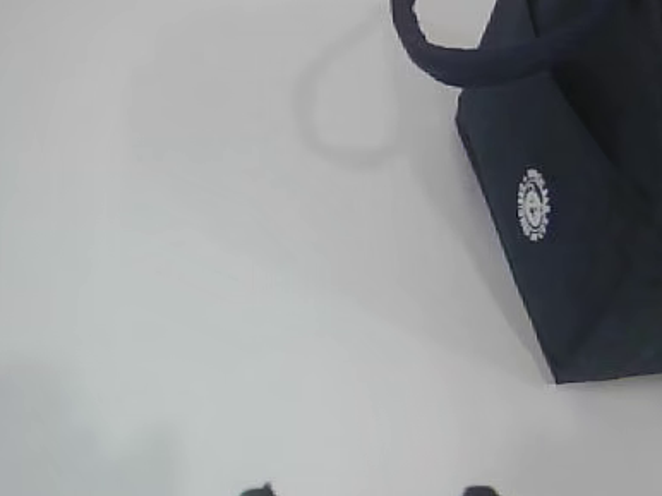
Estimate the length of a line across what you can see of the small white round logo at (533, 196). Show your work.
Real span ~ 3.6 cm
Edges: (533, 170), (533, 241)
Span in pixels = 241 - 170 = 71 px
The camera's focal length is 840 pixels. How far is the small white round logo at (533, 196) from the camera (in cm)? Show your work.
Distance = focal length * real span / span in pixels = 840 * 3.6 / 71 = 42.6 cm
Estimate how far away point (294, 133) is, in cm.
54.3
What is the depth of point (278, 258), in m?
0.479
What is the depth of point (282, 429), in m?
0.412
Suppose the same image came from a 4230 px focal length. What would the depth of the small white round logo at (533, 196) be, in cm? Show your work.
Distance = focal length * real span / span in pixels = 4230 * 3.6 / 71 = 214.5 cm
